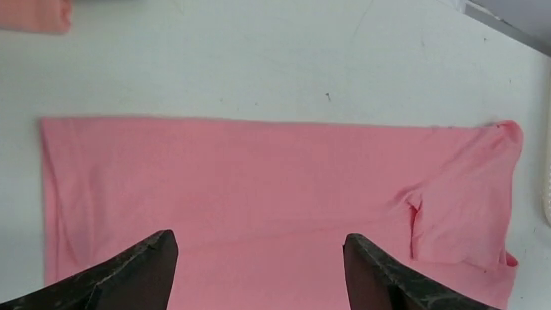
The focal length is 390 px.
> From the tips of the fingers, how far is it to the pink cloth seen at 17,9? No need to be exact. Tell me briefly.
About 0.27 m from the pink cloth seen at 17,9.
